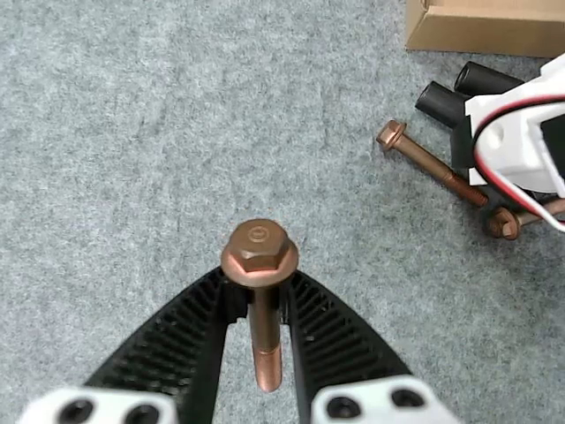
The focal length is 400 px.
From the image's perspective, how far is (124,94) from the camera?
0.261 m

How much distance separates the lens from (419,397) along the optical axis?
0.246 feet

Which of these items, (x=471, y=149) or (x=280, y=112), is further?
(x=280, y=112)

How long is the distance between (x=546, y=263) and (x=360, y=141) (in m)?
0.126

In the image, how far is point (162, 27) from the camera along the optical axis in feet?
0.870

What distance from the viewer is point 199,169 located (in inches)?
9.90

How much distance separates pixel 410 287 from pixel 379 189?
6.0 cm

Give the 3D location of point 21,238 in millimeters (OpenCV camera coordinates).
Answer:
(-159, 20, 256)

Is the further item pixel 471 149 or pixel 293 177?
pixel 293 177

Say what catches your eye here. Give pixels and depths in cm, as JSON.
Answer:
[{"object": "copper bolt", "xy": [258, 252], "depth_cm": 11.2}]

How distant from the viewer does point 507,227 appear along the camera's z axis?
22.1 cm

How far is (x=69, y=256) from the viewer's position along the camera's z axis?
0.827 ft

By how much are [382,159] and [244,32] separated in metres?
0.121

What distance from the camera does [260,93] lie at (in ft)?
0.835

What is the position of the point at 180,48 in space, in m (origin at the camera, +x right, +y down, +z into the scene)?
(-0.059, -0.103, 0.262)

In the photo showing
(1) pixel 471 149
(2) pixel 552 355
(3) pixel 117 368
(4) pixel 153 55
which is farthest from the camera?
(4) pixel 153 55

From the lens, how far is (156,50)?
0.865 ft

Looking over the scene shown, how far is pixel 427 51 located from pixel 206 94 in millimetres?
141
